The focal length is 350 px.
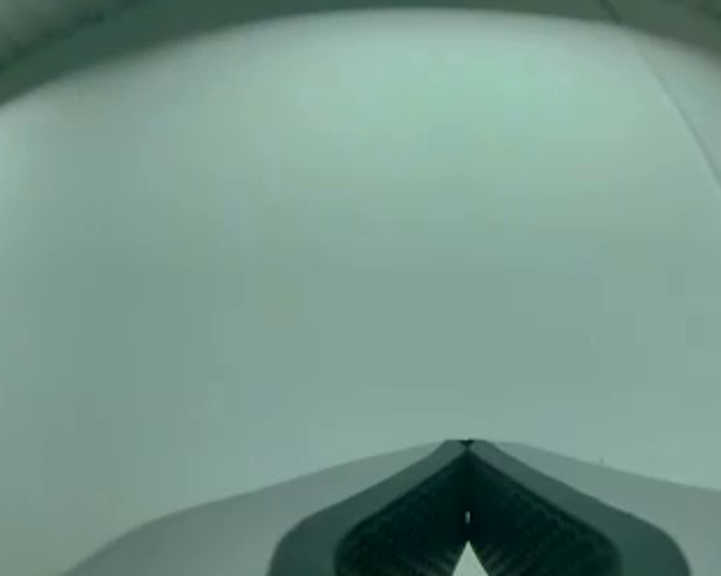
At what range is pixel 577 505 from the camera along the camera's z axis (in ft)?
0.196

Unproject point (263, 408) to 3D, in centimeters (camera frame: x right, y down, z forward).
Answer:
(-15.0, 18.1, 52.9)

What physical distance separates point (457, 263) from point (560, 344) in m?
0.217

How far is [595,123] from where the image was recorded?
613 mm

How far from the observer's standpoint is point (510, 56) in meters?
0.715

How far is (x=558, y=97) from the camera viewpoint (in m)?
0.650

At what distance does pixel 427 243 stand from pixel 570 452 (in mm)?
411

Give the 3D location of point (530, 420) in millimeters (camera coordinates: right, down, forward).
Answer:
(244, 205, 458)

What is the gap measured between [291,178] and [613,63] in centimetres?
90.9

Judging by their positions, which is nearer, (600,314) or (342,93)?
(600,314)

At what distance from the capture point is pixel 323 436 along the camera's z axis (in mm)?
502

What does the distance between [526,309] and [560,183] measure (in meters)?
0.278

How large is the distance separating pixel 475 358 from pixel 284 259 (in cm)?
35.4

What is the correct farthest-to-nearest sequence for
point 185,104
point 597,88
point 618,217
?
point 185,104 → point 597,88 → point 618,217

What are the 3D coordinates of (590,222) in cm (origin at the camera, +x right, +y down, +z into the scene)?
(42.1, -12.3, 54.0)

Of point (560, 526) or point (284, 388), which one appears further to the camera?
point (284, 388)

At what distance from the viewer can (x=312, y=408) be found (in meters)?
0.518

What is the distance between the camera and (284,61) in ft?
2.622

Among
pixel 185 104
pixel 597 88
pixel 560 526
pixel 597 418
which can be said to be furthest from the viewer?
pixel 185 104

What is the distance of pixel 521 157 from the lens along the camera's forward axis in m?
0.607

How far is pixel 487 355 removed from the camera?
0.501 metres

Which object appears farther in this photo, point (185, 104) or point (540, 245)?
point (185, 104)

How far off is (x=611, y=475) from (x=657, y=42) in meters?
1.284
